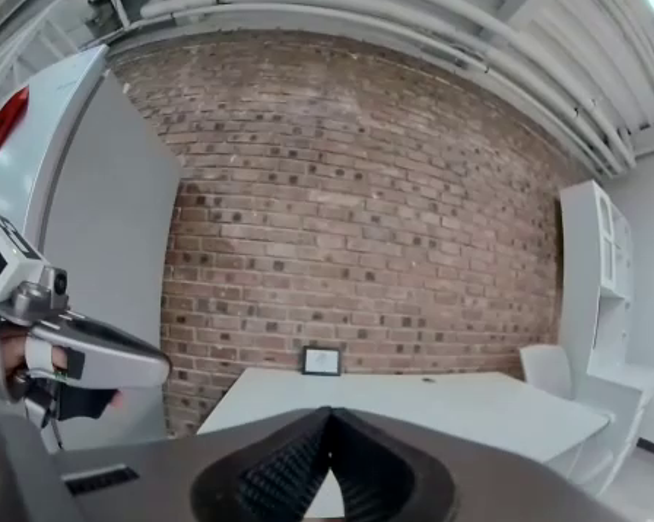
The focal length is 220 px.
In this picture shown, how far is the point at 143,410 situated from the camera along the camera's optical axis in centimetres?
52.3

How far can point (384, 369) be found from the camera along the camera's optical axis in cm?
84.4

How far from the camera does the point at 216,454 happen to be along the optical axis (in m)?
0.05

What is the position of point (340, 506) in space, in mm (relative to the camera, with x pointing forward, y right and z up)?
(216, 19, -377)

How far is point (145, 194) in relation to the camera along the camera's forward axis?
1.898ft

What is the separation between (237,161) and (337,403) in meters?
0.99

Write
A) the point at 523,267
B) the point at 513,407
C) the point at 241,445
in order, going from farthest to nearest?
the point at 523,267 → the point at 513,407 → the point at 241,445

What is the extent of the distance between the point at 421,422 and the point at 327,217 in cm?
78.1

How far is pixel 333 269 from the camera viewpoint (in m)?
0.87

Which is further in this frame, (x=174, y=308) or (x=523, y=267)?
(x=523, y=267)

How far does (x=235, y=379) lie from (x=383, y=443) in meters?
0.89

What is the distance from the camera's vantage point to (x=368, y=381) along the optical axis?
0.76 m

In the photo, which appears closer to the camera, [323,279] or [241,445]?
[241,445]

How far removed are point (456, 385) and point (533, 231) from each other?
3.529ft

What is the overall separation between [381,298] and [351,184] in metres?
0.49

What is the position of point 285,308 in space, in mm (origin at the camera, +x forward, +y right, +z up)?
(829, -161, -180)

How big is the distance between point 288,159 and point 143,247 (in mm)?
633

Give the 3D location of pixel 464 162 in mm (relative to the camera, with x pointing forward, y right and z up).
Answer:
(1037, 711, 543)

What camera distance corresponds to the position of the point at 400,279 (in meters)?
0.90

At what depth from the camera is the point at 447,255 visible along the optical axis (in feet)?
3.11

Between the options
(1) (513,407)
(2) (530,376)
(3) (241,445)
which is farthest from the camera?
(2) (530,376)

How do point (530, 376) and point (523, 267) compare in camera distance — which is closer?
point (530, 376)

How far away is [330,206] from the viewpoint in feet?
2.96
